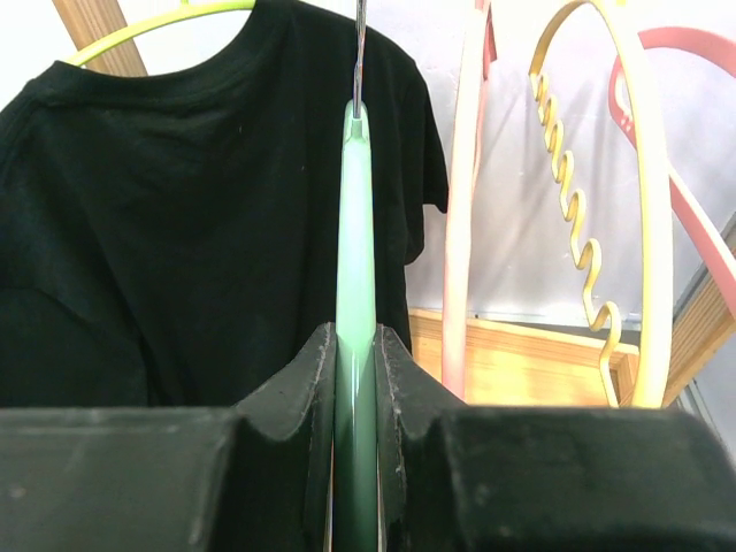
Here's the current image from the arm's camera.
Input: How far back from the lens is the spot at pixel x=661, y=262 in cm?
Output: ~18.4 cm
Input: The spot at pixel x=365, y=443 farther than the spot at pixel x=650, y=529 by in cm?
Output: ~8.2 cm
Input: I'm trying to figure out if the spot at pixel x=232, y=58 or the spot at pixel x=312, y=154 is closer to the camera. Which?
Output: the spot at pixel x=232, y=58
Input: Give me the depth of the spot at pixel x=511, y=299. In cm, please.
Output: ~73.9 cm
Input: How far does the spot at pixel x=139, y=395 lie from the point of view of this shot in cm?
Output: ~40.1 cm
